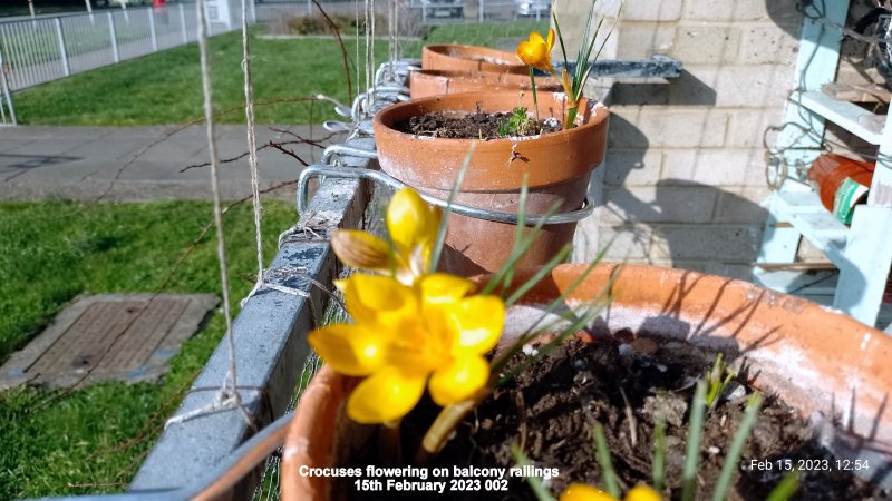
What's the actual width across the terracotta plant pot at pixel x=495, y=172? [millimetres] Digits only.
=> 176
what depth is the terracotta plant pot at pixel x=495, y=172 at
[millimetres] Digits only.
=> 841
